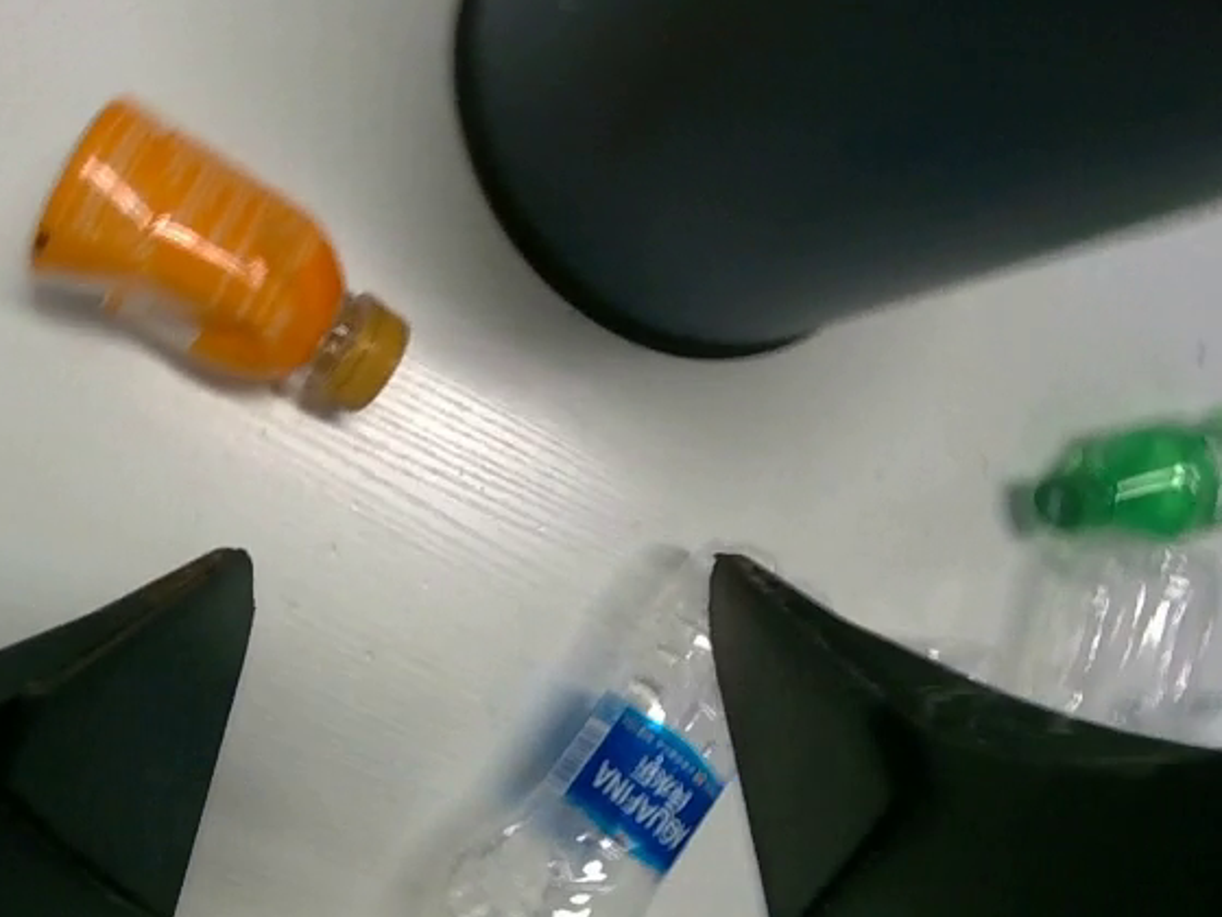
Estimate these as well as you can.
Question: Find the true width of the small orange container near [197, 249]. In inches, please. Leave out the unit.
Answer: 2.4

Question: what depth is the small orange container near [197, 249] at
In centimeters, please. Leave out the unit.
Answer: 25.7

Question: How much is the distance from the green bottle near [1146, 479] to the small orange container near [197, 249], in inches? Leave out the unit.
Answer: 17.4

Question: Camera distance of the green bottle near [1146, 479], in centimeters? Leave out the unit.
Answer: 41.6

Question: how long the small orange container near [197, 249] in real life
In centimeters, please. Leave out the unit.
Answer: 11.5

